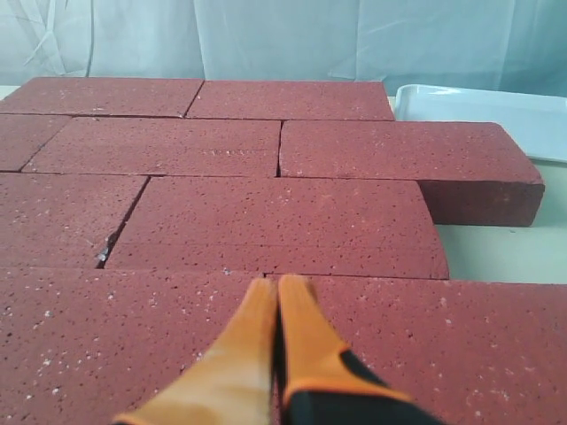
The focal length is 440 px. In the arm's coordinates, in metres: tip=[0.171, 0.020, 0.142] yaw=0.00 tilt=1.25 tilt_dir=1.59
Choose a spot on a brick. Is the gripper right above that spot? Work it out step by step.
Brick: at (475, 176)
Where the gripper would land: below the picture
Offset right in the picture ≈ 0.171 m
Offset up in the picture ≈ 0.240 m
Picture right, in the arm's axes = (cos(yaw), sin(yaw)) = (cos(0.00), sin(0.00)) = (1.000, 0.000)
Picture up, in the arm's axes = (-sin(yaw), cos(yaw)) = (0.000, 1.000)
Move = offset right × picture right + offset up × picture up = 0.171 × (1.000, 0.000) + 0.240 × (0.000, 1.000) = (0.171, 0.240) m
New position = tip + move = (0.171, 0.020) + (0.171, 0.240) = (0.342, 0.260) m
Distance to move = √(0.171² + 0.240²) = 0.295 m
Lined up (within 0.02 m)? 0.295 ≥ 0.02, so no
